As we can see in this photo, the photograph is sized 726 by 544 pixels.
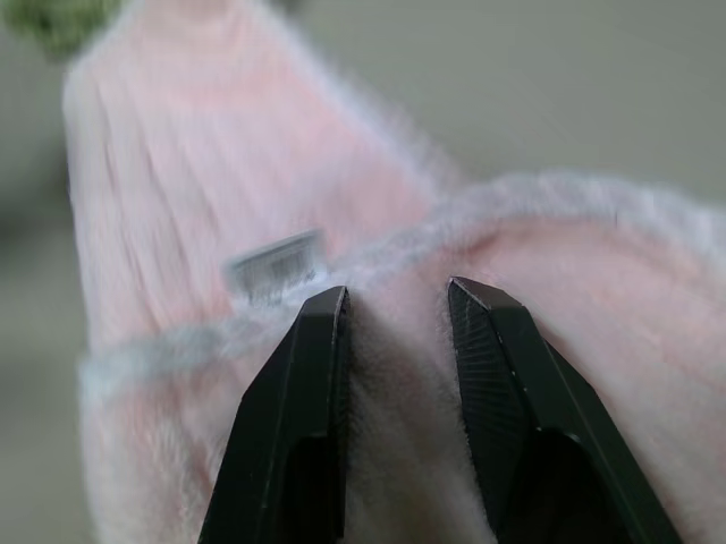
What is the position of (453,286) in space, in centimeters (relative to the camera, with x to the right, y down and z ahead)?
(2.0, 0.3, 9.3)

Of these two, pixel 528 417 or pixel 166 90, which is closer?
pixel 528 417

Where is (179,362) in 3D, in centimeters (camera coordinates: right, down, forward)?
(-3.7, 1.9, 9.3)

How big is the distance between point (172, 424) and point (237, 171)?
8.0cm

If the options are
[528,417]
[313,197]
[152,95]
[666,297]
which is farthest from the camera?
[152,95]

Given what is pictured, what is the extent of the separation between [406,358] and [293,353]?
0.03m

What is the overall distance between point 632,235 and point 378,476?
7.1 centimetres

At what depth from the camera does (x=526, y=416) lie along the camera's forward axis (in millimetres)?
61

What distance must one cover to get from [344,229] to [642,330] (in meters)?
0.07

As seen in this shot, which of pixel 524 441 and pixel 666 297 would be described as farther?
pixel 666 297

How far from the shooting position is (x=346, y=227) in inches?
4.49

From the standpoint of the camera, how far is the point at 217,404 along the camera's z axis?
8.8 cm

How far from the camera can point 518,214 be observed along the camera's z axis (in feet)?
0.32

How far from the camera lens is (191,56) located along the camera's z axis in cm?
19.3

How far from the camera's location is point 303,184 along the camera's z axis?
5.03 inches

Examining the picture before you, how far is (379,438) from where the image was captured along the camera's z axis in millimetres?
85

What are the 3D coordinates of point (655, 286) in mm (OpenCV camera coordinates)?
(59, 3, 88)

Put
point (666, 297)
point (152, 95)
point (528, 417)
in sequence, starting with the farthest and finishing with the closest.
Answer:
1. point (152, 95)
2. point (666, 297)
3. point (528, 417)

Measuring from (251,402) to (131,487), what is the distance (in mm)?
31

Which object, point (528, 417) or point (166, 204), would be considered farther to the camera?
point (166, 204)

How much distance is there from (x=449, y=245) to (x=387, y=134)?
2.06 inches

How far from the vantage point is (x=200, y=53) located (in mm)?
192

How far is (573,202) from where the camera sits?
99 millimetres
